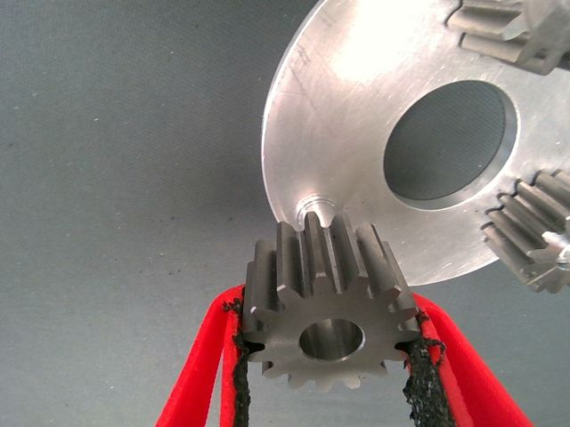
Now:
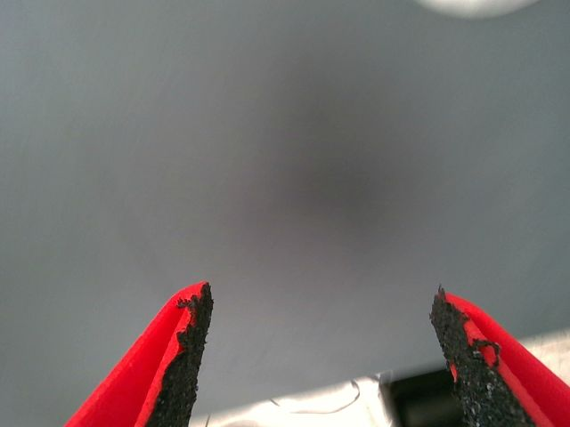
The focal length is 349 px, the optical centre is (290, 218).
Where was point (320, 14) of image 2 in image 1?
[196, 286]
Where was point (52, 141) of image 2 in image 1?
out of view
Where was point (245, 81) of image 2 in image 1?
[105, 331]
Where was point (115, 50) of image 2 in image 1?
out of view
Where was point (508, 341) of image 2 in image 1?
on the gripper
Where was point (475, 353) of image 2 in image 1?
on the gripper
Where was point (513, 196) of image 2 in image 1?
[398, 401]
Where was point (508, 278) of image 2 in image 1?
out of view
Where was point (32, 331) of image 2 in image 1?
out of view
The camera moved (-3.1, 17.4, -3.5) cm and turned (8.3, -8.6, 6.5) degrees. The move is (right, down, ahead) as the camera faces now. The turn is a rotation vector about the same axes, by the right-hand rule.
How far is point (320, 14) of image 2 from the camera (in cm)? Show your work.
In image 1: (196, 286)
Lens distortion: small
With the camera's turn undone = (196, 286) rotated by (-8.3, 8.6, -6.5) degrees = (259, 345)
Disparity in y = 345 - 14 = 331 px
Pixels from centre = 345 - 218 = 127 px
Depth = (focal length · move down - pixels from centre · move ahead) / disparity = (349 · 17.4 - 127 · (-3.5)) / 331 = (6072.6 - (-444.5)) / 331 = 6517.1 / 331 = 19.7 cm
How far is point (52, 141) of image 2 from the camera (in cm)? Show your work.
In image 1: out of view, so can't triangulate
Depth by eye ≈ 21.5 cm
